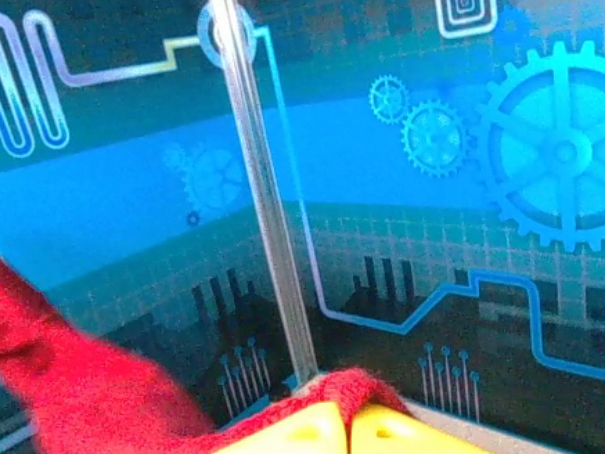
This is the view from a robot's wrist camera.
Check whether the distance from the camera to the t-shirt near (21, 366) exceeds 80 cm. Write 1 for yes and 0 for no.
0
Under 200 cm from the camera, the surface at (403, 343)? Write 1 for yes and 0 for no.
1
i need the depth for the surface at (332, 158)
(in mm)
1007 mm.
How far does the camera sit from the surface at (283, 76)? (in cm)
101.8 cm.
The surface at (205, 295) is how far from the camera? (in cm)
106.5 cm.
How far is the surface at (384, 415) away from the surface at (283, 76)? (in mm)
986 mm.
